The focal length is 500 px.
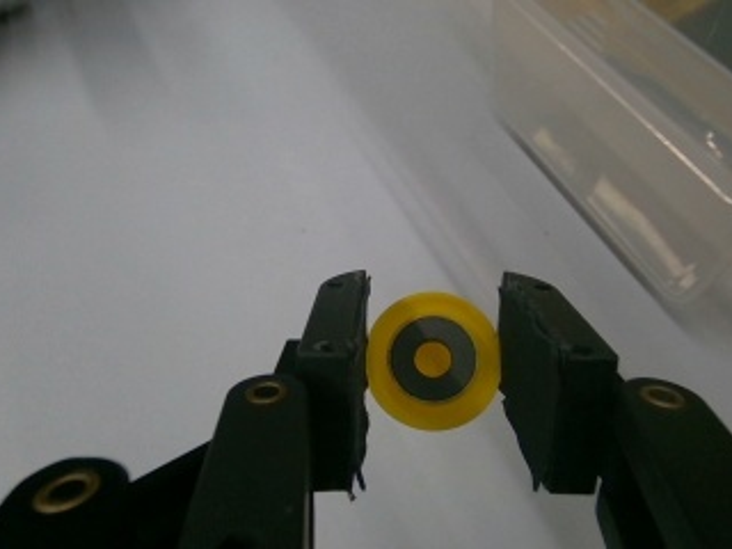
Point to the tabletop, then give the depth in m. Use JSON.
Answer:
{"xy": [129, 229], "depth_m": 0.239}

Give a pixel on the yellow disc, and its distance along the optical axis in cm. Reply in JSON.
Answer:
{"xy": [433, 362], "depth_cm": 8.8}

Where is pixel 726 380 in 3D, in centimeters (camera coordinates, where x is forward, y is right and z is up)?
(16.9, 12.6, -3.7)

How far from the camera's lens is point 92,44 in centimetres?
30.7

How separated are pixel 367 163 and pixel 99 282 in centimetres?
13.3

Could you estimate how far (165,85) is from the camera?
0.280 m

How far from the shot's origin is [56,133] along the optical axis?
27.6cm

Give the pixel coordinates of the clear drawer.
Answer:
[678,138]

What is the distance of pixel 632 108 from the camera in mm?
122

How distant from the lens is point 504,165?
0.223 metres

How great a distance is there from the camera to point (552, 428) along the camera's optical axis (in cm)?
7.1

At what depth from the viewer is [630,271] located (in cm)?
19.2

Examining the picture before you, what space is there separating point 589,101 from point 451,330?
104mm

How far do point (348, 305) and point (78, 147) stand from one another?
245mm

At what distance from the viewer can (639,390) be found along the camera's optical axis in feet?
0.219

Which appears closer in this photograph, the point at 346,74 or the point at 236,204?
the point at 236,204

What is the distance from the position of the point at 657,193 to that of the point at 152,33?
0.294 metres

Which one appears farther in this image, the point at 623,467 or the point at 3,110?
the point at 3,110

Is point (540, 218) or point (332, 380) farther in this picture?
point (540, 218)

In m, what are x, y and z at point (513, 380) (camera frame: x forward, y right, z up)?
(0.087, 0.026, -0.019)
